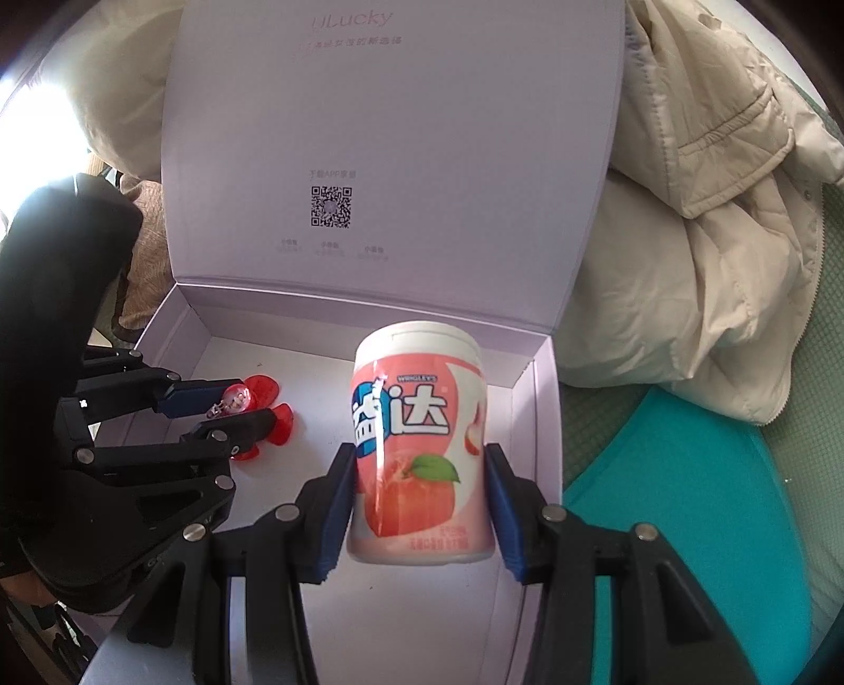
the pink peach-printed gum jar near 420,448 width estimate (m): 0.042
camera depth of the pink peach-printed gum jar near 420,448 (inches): 3.7
